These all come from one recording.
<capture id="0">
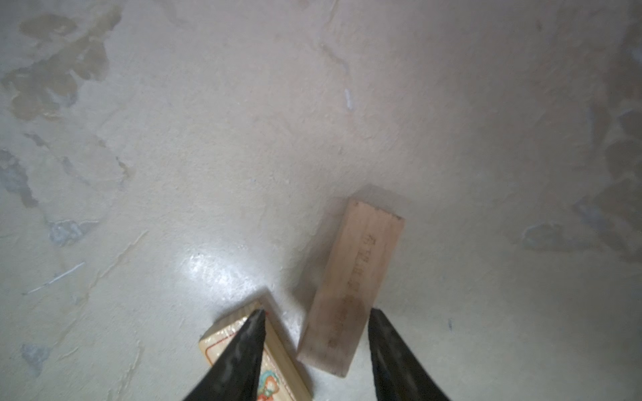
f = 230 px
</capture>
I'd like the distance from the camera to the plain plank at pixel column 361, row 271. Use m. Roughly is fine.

About 0.10 m

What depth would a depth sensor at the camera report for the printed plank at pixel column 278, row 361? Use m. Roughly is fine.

About 0.11 m

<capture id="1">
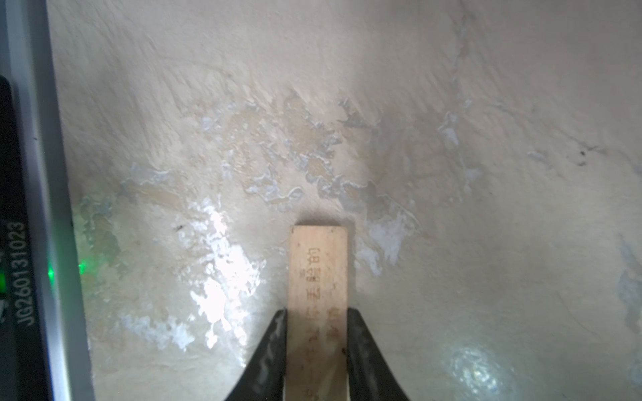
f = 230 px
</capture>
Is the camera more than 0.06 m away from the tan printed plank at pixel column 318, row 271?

Yep

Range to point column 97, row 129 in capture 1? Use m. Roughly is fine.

About 0.11 m

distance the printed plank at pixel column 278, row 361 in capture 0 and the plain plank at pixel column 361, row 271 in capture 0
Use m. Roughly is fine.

About 0.06 m

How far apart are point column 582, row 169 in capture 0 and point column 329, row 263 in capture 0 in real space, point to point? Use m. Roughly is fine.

About 0.13 m

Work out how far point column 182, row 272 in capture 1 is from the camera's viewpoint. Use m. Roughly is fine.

About 0.11 m

